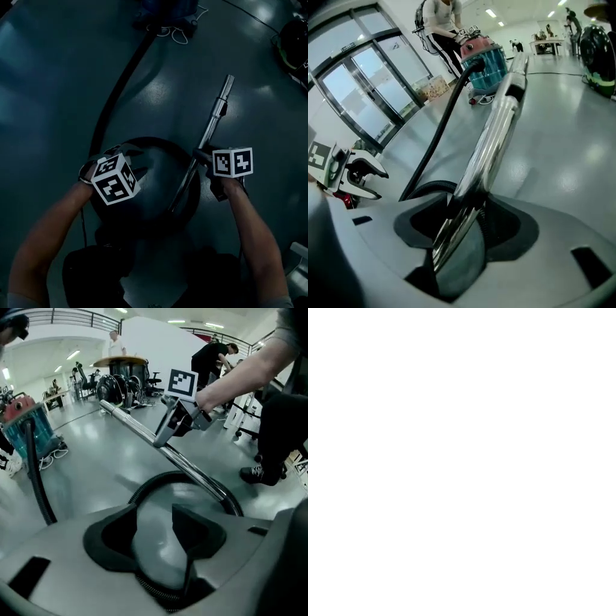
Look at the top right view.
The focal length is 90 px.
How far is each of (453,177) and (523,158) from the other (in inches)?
10.61

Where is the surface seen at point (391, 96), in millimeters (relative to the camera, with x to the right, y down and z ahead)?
(-1781, -1427, 1713)

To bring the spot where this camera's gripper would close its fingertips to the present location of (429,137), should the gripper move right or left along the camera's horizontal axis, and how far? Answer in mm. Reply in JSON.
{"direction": "left", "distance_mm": 273}

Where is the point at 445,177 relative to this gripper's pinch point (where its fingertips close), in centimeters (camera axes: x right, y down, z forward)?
(-7.2, 5.1, 28.0)

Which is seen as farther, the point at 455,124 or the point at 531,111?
the point at 455,124

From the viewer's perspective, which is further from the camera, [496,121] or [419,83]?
[419,83]

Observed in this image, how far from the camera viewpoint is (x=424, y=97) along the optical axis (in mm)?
2372

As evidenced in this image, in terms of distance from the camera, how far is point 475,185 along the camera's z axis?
0.308 feet

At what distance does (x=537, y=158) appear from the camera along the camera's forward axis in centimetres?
23.6

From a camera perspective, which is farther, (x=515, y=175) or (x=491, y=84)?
(x=491, y=84)

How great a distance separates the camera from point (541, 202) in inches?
6.74

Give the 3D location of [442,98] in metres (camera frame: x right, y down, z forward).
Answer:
(-0.413, -1.183, 1.745)

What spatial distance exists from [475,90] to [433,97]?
216.4cm

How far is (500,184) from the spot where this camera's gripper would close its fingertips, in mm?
197

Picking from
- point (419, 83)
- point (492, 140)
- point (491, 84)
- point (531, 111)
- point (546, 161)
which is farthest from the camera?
point (419, 83)

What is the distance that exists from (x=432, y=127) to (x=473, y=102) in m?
0.446

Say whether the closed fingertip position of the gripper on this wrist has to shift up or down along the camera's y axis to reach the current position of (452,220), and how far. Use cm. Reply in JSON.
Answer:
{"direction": "down", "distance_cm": 2.4}

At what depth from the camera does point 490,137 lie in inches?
3.63

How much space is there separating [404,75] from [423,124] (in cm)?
216.5

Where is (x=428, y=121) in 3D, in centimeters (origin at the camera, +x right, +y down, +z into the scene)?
(-42.3, -41.0, 107.8)

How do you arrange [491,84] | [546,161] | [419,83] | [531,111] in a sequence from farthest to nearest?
[419,83] → [491,84] → [531,111] → [546,161]

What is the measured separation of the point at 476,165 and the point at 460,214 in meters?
0.057

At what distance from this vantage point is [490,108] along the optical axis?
0.546 metres

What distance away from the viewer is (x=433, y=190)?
0.371 m

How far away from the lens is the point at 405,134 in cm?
133.9

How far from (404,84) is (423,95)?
2.035 ft

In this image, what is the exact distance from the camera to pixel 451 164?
0.411m
